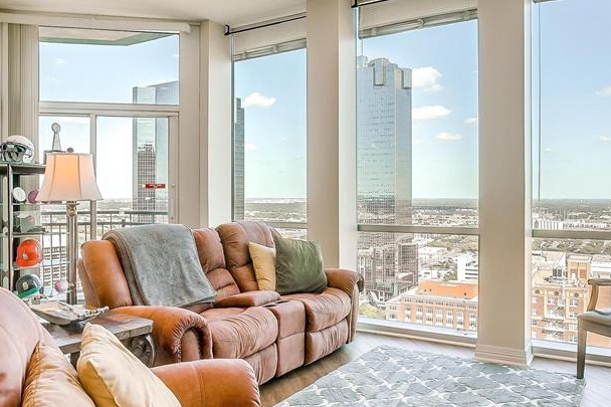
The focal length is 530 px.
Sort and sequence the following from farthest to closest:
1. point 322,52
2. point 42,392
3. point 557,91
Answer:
1. point 322,52
2. point 557,91
3. point 42,392

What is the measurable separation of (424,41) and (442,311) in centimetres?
225

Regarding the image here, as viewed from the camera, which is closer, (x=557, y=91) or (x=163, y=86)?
(x=557, y=91)

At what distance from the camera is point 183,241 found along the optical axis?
345 centimetres

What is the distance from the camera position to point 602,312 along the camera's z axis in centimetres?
330

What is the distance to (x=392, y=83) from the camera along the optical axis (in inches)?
182

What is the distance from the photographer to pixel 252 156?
5349 mm

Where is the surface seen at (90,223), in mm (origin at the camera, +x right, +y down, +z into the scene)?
(-2025, 191, 4969)

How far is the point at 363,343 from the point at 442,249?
997 mm

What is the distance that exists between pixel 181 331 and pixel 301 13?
11.3ft

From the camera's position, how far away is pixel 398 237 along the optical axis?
14.9 ft

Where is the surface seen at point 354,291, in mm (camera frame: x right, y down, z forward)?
(372, 680, 4054)

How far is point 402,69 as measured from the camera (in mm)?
4572

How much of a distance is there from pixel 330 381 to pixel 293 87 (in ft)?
9.51

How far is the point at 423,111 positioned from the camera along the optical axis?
445 cm

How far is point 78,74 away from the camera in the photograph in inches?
204

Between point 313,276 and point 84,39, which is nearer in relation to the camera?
point 313,276

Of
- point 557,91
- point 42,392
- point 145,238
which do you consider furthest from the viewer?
point 557,91

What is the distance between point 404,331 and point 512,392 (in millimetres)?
1384

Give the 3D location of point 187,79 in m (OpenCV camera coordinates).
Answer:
(-1.18, -1.23, 5.30)

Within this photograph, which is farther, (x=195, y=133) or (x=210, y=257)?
(x=195, y=133)

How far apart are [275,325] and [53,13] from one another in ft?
12.4

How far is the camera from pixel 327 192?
4.53 m
